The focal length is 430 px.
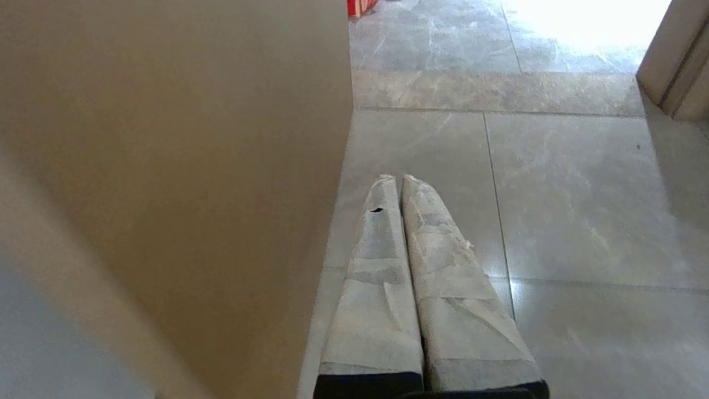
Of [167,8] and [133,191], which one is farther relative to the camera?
[167,8]

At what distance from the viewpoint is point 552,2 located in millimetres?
1867

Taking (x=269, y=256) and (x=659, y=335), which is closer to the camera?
(x=269, y=256)

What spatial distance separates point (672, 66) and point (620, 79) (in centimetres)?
18.9

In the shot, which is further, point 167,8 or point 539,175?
point 539,175

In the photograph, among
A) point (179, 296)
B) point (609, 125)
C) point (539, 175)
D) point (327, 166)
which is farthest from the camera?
point (609, 125)

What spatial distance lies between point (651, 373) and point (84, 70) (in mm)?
909

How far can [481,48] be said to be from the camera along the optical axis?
1.593 m

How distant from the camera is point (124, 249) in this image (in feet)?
0.850

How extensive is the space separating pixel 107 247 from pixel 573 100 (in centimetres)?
140.1

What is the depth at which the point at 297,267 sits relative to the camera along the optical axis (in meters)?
0.699

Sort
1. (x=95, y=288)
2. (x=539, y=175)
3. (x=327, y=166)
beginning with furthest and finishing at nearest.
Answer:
1. (x=539, y=175)
2. (x=327, y=166)
3. (x=95, y=288)

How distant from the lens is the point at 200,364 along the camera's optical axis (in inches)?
14.28

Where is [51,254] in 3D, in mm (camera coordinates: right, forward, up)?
(-162, 227, -29)

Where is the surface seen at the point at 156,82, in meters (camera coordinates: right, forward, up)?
(-0.132, 0.286, 0.077)

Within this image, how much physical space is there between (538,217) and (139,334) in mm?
912

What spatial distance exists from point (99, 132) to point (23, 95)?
1.88 inches

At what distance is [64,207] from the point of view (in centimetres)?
21.4

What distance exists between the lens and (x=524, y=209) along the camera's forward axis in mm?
1013

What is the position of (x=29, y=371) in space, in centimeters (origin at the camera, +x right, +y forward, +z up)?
(-34.3, 44.6, -18.1)

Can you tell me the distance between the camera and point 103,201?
0.786 ft

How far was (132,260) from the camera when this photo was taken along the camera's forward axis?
26.7 cm

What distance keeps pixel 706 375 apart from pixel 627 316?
144 millimetres
